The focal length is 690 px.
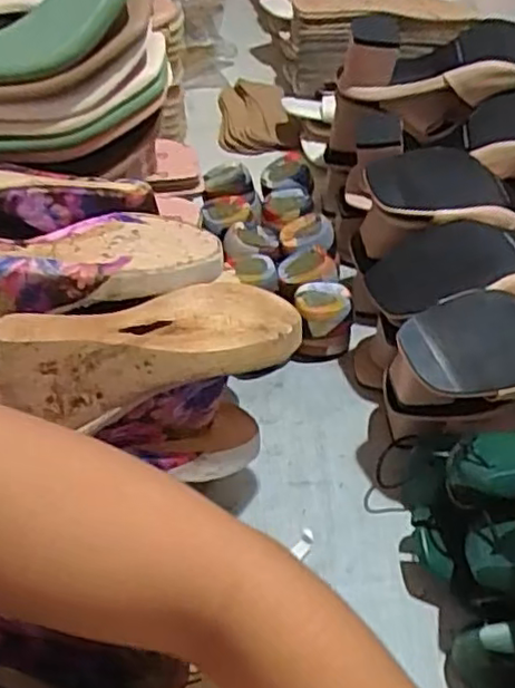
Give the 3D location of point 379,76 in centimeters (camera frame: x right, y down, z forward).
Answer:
(12.5, -27.3, 74.7)

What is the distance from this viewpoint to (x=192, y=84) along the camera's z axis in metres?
1.171

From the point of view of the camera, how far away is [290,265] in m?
0.749

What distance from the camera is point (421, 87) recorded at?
2.465 ft

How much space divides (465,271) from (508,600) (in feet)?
0.906

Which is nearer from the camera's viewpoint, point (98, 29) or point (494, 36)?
point (98, 29)

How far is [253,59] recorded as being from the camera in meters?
1.226

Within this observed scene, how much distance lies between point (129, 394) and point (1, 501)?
0.823ft

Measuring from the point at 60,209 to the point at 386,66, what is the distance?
0.383m

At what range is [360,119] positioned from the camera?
0.825 m

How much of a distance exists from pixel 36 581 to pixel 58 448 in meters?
0.048

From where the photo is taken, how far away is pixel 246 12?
1.208 metres

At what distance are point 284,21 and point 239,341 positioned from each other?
2.718 ft

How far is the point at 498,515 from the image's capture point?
1.667 feet

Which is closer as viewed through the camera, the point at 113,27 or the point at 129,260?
the point at 129,260

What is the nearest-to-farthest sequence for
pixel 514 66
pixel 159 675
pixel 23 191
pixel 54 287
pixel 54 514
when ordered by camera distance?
1. pixel 54 514
2. pixel 159 675
3. pixel 54 287
4. pixel 23 191
5. pixel 514 66

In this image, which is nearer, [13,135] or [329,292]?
[13,135]

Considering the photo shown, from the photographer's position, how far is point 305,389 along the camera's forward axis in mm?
714

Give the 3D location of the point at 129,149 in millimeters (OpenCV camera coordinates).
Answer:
(-110, -164, 608)

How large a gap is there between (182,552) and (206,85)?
1054 millimetres

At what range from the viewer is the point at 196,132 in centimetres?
104.2

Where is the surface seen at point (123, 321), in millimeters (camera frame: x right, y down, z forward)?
(-91, -14, 467)

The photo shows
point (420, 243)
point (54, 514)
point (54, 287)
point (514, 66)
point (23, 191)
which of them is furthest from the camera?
point (514, 66)
